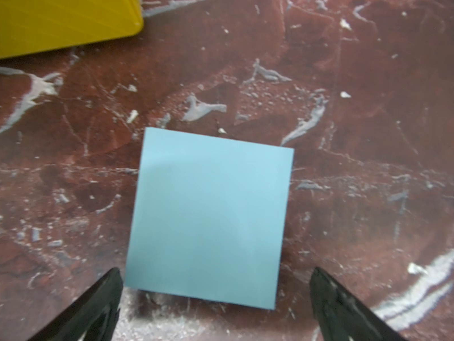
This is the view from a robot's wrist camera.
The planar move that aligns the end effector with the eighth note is 0.3cm to the left and 2.1cm up.
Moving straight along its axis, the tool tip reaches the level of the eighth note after 1.5cm.
